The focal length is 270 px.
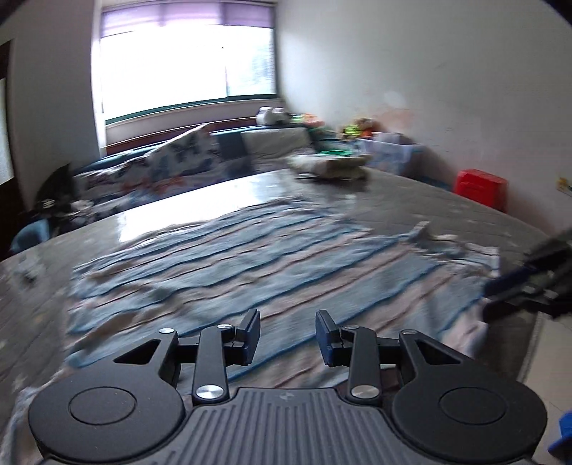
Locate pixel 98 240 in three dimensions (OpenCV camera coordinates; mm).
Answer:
(-362, -21, 413)

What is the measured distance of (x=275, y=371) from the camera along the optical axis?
0.18 metres

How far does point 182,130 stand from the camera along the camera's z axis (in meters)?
2.17

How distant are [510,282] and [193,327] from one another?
29.7cm

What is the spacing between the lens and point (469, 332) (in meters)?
0.19

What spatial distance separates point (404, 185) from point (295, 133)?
1856mm

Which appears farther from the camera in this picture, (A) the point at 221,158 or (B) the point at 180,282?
(A) the point at 221,158

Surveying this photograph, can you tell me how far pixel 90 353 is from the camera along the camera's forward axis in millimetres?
187

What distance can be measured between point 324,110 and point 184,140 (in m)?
1.47

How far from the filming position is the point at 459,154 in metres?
1.50

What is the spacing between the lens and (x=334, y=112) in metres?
2.35

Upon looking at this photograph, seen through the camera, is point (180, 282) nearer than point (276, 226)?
Yes

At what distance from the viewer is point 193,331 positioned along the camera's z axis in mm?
223

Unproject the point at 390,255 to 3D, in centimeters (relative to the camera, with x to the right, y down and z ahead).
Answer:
(12.4, 0.5, 30.7)

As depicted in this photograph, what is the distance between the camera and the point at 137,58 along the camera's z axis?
189.2 centimetres

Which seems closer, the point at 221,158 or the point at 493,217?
the point at 493,217

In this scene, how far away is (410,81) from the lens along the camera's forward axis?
1.58m

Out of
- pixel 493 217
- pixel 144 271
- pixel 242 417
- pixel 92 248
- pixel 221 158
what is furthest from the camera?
pixel 221 158

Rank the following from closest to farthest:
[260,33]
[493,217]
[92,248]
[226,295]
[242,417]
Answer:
1. [242,417]
2. [226,295]
3. [92,248]
4. [493,217]
5. [260,33]

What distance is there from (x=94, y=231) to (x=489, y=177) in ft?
5.92

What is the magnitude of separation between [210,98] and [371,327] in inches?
122.02

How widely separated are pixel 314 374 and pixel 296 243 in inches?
8.06

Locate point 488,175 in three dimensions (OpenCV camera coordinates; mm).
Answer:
(1225, -465, 1246)
